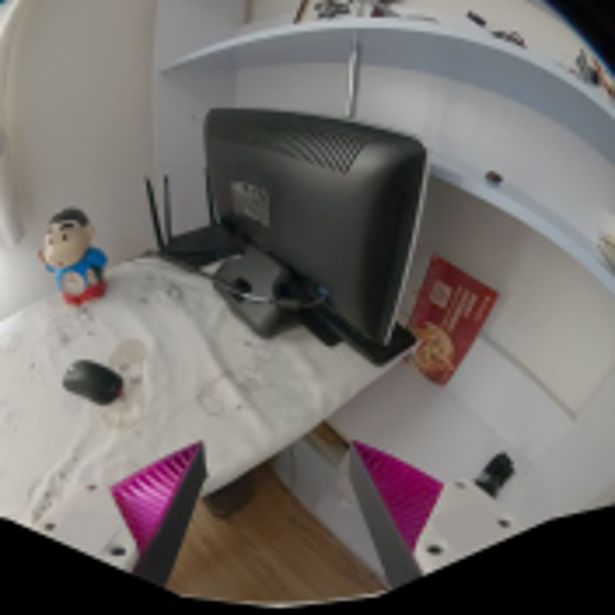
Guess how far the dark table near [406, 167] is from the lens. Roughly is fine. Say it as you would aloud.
no dark table visible
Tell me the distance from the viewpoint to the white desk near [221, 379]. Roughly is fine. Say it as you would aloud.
forty-eight centimetres
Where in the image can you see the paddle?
can't see any paddle
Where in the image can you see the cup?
not in view
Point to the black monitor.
[316, 197]
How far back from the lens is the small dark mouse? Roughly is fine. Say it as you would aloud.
forty centimetres
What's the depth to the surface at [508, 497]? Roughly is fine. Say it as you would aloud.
fifty centimetres
